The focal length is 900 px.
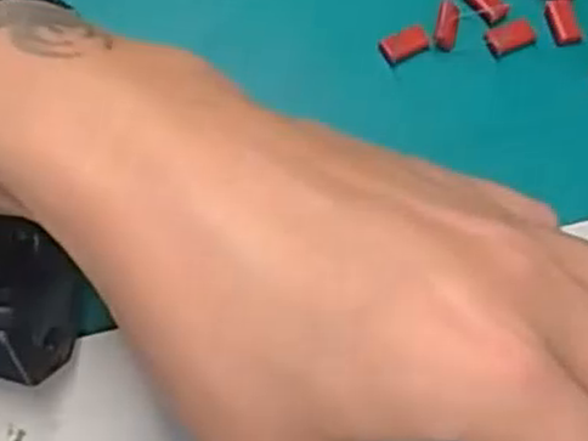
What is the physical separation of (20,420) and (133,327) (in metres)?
0.086

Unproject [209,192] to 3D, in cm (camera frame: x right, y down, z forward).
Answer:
(-1.7, -0.6, 17.7)

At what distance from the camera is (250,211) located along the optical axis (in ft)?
0.585

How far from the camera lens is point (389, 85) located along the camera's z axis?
0.994 ft

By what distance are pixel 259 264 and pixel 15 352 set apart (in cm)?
8.5

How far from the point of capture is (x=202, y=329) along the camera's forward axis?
0.181 metres

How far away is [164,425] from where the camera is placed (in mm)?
253

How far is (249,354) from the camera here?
0.180 m

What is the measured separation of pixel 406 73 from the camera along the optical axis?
30.3 centimetres

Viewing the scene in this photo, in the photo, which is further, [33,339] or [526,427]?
[33,339]

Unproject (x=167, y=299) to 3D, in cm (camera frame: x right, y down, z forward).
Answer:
(-2.5, 1.6, 18.1)

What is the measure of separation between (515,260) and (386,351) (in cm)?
3.6

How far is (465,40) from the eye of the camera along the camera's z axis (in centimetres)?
30.5

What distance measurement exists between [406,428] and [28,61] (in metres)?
0.111

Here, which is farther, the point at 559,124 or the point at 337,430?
the point at 559,124

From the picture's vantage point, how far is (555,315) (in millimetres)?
189

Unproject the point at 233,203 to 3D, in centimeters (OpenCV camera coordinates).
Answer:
(-1.2, -0.3, 17.8)

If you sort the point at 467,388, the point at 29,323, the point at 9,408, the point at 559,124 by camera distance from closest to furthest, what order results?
1. the point at 467,388
2. the point at 29,323
3. the point at 9,408
4. the point at 559,124

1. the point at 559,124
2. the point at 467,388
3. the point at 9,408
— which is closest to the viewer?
the point at 467,388

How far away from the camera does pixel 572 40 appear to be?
30.2 cm

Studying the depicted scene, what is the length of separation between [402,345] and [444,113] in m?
0.141

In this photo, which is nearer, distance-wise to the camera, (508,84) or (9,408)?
(9,408)

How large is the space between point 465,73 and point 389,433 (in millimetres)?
156
